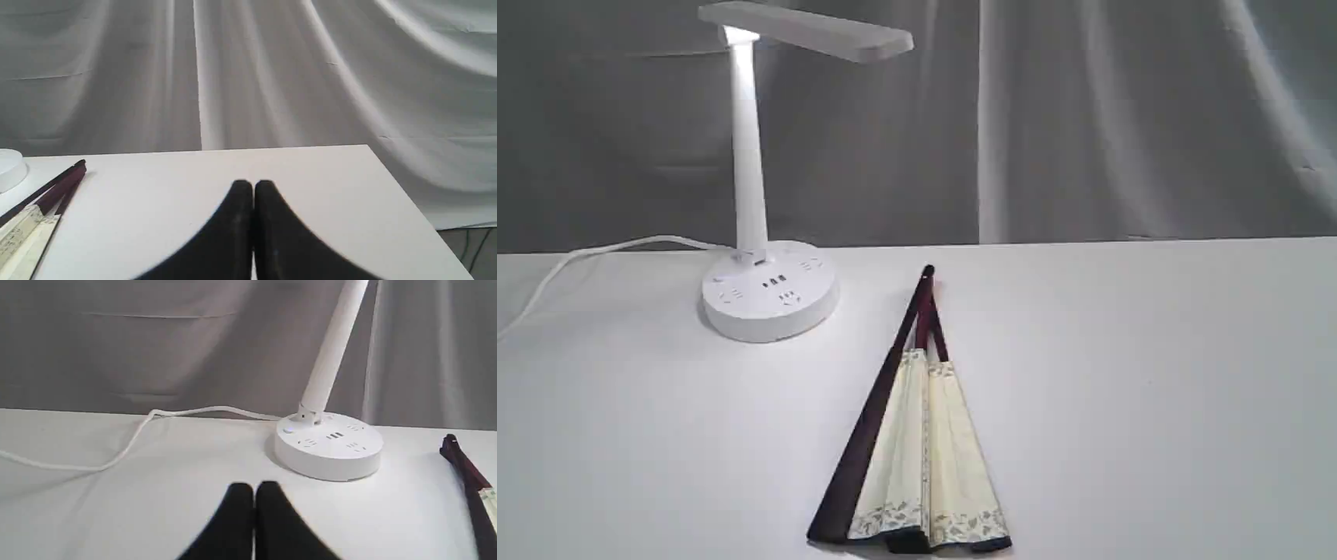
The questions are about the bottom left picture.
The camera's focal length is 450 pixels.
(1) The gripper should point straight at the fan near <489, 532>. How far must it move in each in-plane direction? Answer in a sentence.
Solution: That's 9.7 inches to the right and 8.2 inches down.
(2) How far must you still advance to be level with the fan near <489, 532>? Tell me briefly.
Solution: 11.2 inches more.
